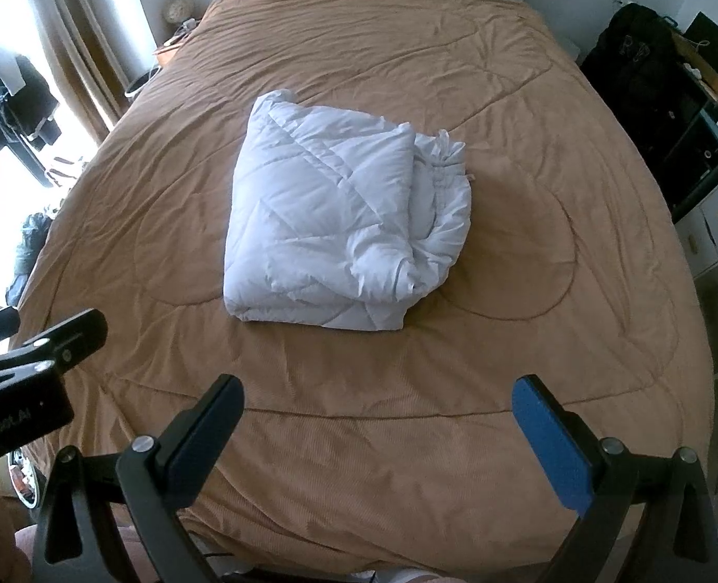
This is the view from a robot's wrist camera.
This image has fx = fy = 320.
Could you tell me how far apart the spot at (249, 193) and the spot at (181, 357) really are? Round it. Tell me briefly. About 9 inches apart.
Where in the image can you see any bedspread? (561, 161)
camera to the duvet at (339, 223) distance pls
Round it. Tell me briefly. Looks like 14 inches.
